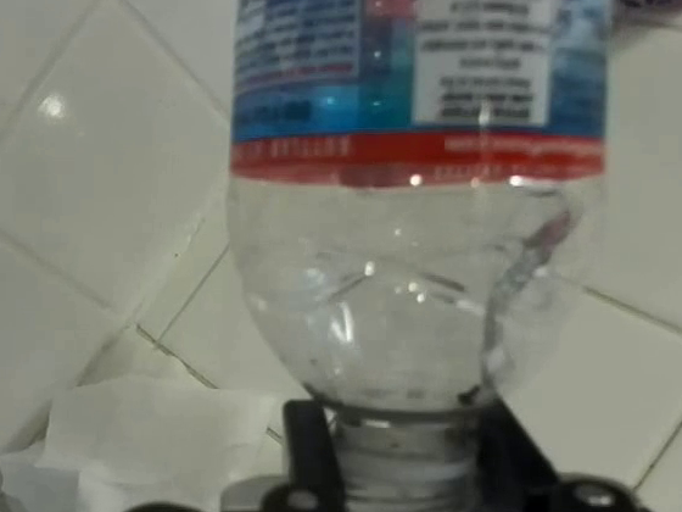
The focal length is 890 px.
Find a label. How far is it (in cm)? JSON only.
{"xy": [421, 21], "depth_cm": 12.9}
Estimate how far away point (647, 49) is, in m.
0.347
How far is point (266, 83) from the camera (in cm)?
14.4
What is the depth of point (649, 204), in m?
0.320
